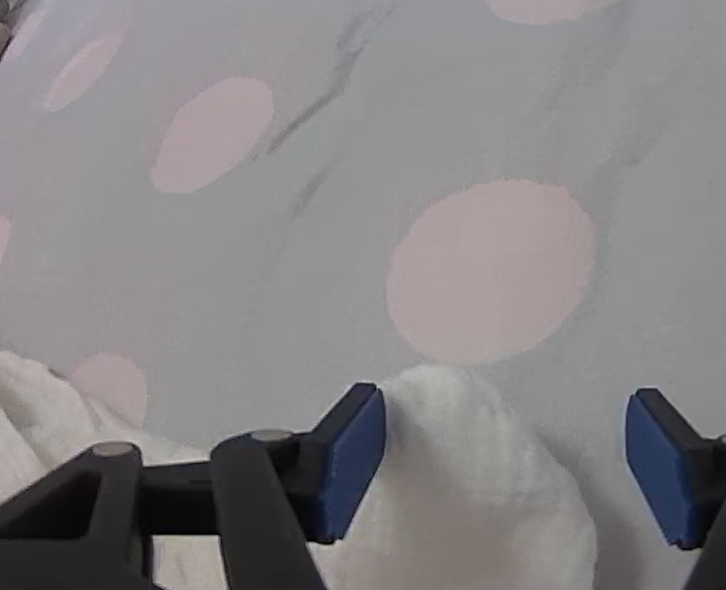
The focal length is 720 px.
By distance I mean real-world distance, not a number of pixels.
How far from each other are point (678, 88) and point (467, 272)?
10.4 cm

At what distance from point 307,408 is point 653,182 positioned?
0.143 meters

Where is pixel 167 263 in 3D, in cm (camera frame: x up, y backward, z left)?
(1.3, -32.7, 9.0)

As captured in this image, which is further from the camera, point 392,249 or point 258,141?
point 258,141

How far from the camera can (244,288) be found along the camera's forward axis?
11.70 inches

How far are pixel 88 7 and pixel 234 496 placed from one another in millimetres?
550

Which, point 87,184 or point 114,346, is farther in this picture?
point 87,184

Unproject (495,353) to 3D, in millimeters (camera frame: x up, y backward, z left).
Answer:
(-19, -231, -42)

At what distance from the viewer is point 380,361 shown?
25.1cm

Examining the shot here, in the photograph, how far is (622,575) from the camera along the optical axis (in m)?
0.168

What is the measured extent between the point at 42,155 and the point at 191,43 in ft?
0.410

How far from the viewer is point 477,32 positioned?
0.996 feet

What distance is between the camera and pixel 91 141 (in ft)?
1.354

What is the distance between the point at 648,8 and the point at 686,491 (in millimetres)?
237

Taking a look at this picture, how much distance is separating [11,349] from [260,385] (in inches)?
6.86

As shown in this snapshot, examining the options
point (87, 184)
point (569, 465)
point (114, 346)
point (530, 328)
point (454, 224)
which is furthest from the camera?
point (87, 184)

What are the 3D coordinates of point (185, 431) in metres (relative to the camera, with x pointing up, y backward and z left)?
(-0.053, -0.277, 0.071)

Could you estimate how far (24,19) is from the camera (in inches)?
23.58

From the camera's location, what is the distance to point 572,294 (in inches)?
8.92

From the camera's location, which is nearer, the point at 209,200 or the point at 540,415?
the point at 540,415

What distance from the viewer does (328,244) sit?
0.940 feet

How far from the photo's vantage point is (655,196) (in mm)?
227

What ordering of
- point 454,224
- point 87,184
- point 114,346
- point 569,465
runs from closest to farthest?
1. point 569,465
2. point 454,224
3. point 114,346
4. point 87,184
